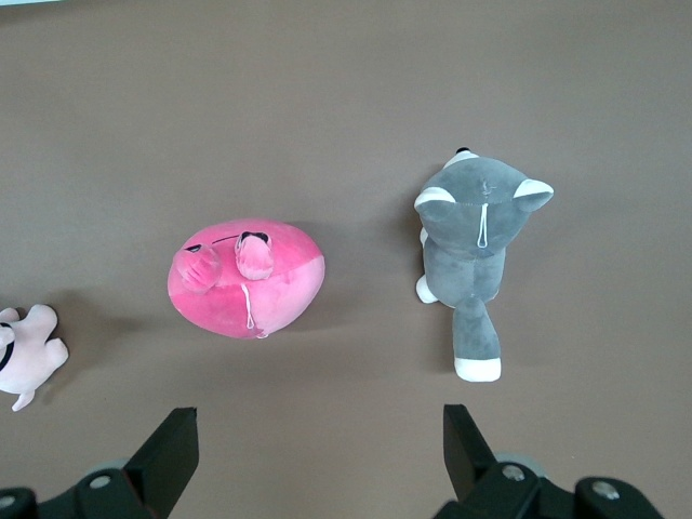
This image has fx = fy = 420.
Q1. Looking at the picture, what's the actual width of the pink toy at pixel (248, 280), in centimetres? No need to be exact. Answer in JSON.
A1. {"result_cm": 18}

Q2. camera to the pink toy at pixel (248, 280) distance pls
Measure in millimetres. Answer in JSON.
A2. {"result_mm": 439}

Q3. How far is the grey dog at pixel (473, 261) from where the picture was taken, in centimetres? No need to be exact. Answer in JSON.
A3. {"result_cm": 48}

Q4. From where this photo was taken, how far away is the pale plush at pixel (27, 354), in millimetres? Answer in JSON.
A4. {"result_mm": 555}

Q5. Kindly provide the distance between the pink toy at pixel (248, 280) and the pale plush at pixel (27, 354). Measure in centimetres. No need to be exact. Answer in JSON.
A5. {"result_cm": 36}

